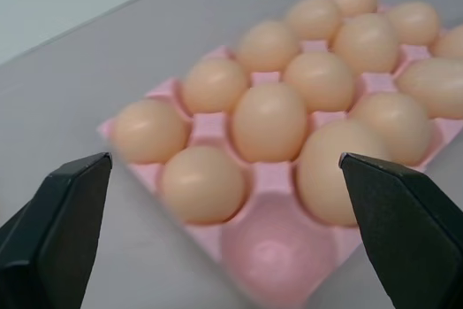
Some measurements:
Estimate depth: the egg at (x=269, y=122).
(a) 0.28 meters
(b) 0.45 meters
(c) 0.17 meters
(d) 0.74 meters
c
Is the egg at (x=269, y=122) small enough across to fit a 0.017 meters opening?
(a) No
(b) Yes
a
